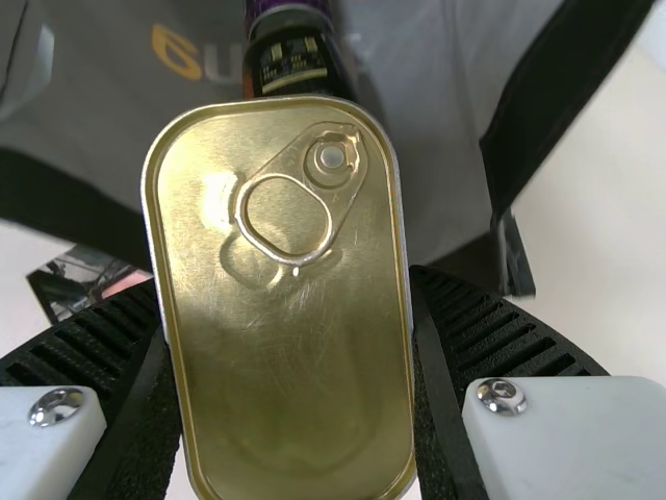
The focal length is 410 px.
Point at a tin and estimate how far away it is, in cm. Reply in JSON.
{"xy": [290, 355], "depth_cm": 8.9}
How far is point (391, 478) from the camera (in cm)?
9.1
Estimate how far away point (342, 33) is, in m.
0.294
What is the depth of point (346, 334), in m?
0.089
